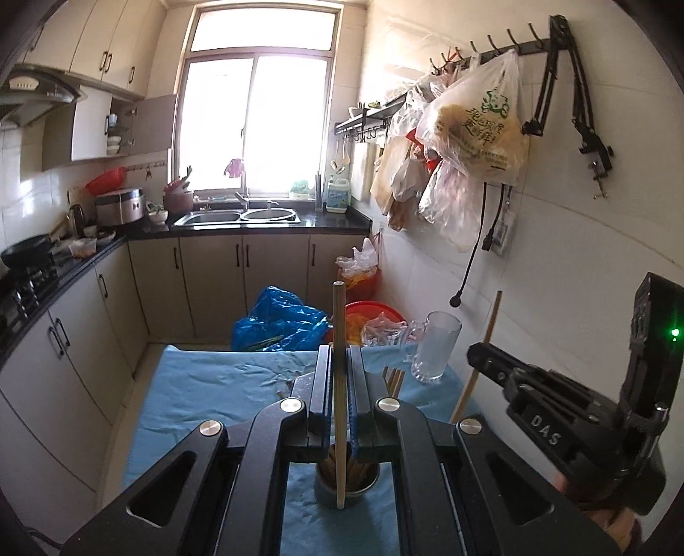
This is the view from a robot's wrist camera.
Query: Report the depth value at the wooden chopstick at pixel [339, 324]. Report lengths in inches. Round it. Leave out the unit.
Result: 5
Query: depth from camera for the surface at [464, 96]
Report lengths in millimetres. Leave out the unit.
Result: 407
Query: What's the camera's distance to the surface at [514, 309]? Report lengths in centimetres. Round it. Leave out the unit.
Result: 55
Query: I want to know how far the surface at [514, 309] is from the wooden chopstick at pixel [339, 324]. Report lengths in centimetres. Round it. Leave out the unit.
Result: 62
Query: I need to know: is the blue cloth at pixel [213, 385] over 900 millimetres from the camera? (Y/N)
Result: N
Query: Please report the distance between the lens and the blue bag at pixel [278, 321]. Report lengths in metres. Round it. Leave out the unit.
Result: 0.93
